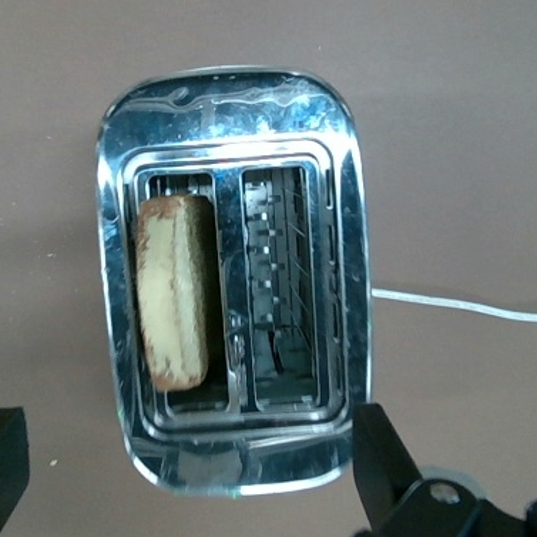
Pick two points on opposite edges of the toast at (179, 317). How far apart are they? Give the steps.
Physical span ≈ 10.2 cm
Edges: (171, 196), (184, 390)
Apparent span = sqrt((184 - 171)^2 + (390 - 196)^2) = 194 px
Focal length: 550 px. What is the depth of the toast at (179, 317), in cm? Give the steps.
Depth = focal length * physical span / apparent span = 550 * 10.2 / 194 = 28.9 cm
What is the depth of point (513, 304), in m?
0.494
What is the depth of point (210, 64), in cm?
47.8
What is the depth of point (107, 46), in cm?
47.8
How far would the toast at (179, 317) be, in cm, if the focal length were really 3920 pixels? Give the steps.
Depth = focal length * physical span / apparent span = 3920 * 10.2 / 194 = 206.1 cm
